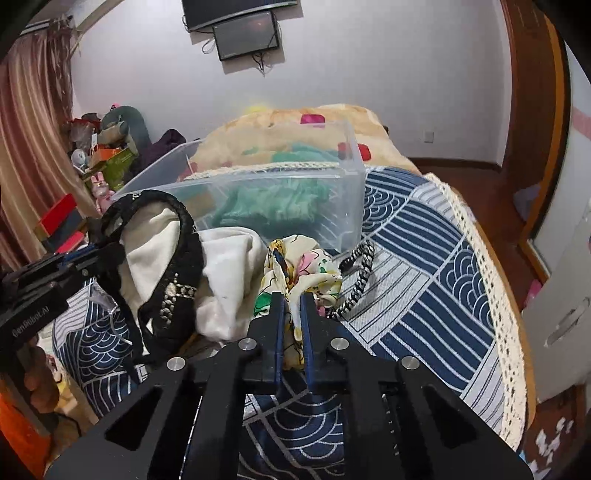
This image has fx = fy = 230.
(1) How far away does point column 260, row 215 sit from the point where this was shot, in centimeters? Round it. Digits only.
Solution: 18
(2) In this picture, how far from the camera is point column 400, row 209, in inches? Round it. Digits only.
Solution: 8
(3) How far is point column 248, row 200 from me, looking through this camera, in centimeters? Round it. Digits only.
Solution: 17
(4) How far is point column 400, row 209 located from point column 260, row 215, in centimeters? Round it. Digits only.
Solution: 14
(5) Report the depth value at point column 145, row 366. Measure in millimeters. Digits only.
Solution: 126
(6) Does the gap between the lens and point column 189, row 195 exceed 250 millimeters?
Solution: no
